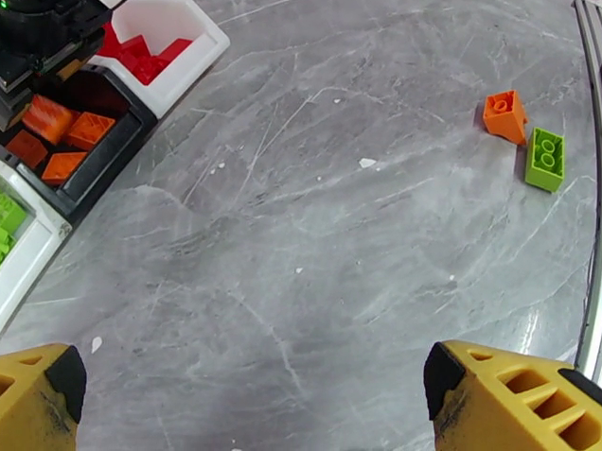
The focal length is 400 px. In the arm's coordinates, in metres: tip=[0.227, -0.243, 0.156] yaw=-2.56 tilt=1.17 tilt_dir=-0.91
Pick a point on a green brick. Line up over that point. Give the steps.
Green brick: at (545, 159)
Spot straight below the gripper: (304, 412)
Error right in the picture ≈ 0.214 m
Error up in the picture ≈ 0.151 m
Picture right, in the arm's axes = (cos(yaw), sin(yaw)) = (cos(-2.56), sin(-2.56)) = (-0.836, -0.549)
Picture up, in the arm's axes = (-sin(yaw), cos(yaw)) = (0.549, -0.836)
Move = error right * picture right + error up * picture up = 0.214 * (-0.836, -0.549) + 0.151 * (0.549, -0.836) = (-0.096, -0.244) m
Target = tip + move = (0.227, -0.243) + (-0.096, -0.244) = (0.131, -0.487) m
Distance to move = sqrt((-0.096)^2 + (-0.244)^2) = 0.262 m
Lined up to begin with (within 0.02 m)? 0.262 >= 0.02, so no
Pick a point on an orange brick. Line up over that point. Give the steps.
Orange brick: at (505, 113)
Spot straight below the gripper: (304, 412)
Error right in the picture ≈ 0.189 m
Error up in the picture ≈ 0.195 m
Picture right, in the arm's axes = (cos(yaw), sin(yaw)) = (cos(-2.56), sin(-2.56)) = (-0.836, -0.549)
Picture up, in the arm's axes = (-sin(yaw), cos(yaw)) = (0.549, -0.836)
Move = error right * picture right + error up * picture up = 0.189 * (-0.836, -0.549) + 0.195 * (0.549, -0.836) = (-0.051, -0.267) m
Target = tip + move = (0.227, -0.243) + (-0.051, -0.267) = (0.176, -0.510) m
Distance to move = sqrt((-0.051)^2 + (-0.267)^2) = 0.272 m
Lined up to begin with (within 0.02 m)? 0.272 >= 0.02, so no
